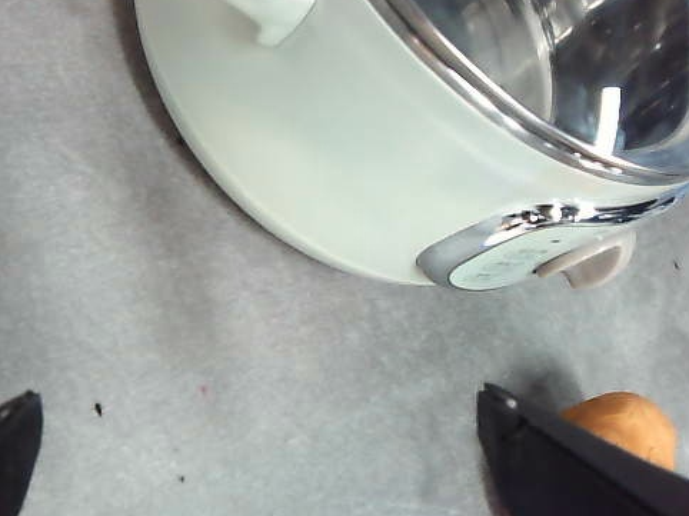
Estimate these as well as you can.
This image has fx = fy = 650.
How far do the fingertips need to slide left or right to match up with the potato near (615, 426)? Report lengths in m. My estimate is 0.170 m to the right.
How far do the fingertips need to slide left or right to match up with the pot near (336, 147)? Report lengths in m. My estimate is 0.025 m to the right.
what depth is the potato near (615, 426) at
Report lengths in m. 0.312 m from the camera.
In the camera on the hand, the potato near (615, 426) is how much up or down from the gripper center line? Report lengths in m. Offset is 0.104 m down.
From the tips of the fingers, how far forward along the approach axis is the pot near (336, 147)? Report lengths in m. 0.104 m or so.
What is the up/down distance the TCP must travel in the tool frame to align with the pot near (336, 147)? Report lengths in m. 0.037 m up in the wrist view.
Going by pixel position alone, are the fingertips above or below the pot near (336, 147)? In the 2D image, the fingertips are below the pot near (336, 147).
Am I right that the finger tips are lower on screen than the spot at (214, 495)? No.
